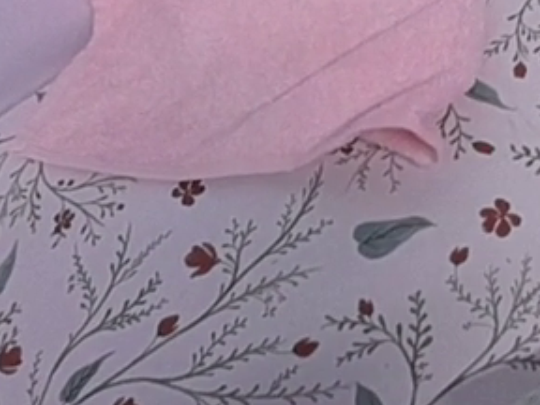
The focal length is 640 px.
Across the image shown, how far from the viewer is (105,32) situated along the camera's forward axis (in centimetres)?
38.9

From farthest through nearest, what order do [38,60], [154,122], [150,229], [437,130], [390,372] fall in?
[38,60] → [154,122] → [150,229] → [437,130] → [390,372]

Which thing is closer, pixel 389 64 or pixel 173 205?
pixel 389 64

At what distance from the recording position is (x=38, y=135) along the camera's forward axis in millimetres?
355

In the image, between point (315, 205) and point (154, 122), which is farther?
point (154, 122)

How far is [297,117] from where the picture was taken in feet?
0.91

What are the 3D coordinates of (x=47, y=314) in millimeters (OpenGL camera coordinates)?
(-106, -50, -287)

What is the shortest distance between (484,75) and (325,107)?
3.13 inches

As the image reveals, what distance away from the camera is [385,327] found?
0.23m

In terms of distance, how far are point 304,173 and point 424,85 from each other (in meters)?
0.07

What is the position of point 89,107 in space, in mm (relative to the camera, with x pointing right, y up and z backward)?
(-103, 54, -353)

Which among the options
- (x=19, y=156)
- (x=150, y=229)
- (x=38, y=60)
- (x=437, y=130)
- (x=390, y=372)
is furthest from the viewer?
(x=38, y=60)

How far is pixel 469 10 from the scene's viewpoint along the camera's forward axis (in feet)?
0.95

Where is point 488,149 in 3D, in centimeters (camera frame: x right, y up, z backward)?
(9.3, 2.4, -26.3)

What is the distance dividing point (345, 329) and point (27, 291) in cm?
16.1

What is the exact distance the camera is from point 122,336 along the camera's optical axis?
0.27m

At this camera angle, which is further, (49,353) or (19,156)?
(19,156)

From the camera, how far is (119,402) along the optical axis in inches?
9.86

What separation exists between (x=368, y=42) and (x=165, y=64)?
0.12 meters

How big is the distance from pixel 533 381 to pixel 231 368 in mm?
115

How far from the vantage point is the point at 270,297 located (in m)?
0.26

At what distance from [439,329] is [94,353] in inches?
5.77

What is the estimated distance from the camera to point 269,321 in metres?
0.25
